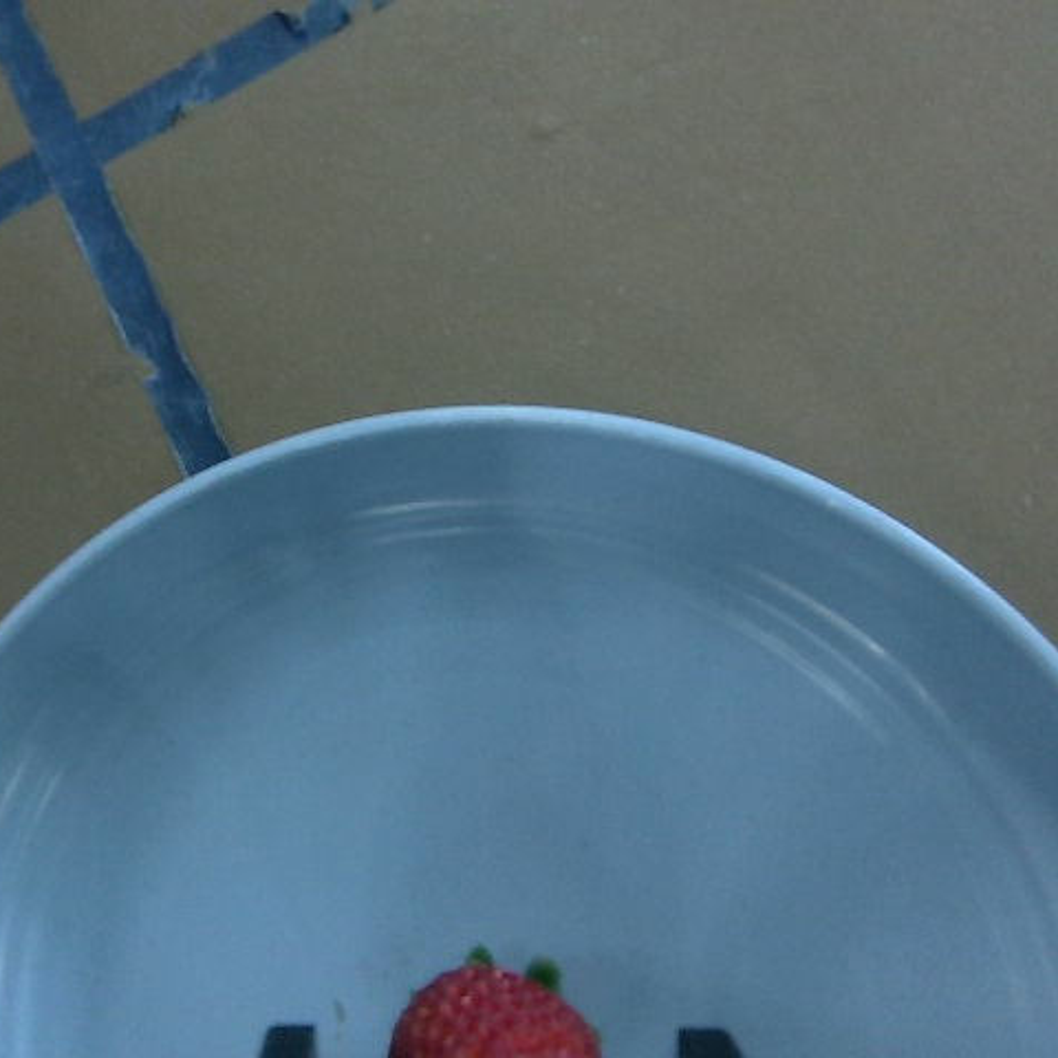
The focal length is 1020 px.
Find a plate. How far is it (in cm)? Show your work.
Pixel: (474, 706)
Opposite edges: (467, 411), (467, 951)
Size in the image = 951 - 411 = 540 px
True size: about 8.5 cm
Depth = focal length * true size / size in the image = 1020 * 8.5 / 540 = 16.1 cm
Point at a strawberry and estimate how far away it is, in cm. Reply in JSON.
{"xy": [492, 1019], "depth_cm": 14.3}
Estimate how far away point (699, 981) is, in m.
0.155
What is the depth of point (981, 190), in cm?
16.3
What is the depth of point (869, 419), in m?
0.162
